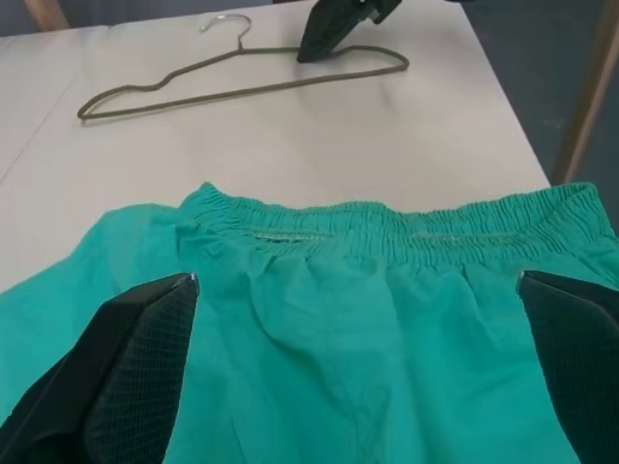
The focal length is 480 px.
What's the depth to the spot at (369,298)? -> Roughly 8.0 in.
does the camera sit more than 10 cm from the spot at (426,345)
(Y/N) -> Y.
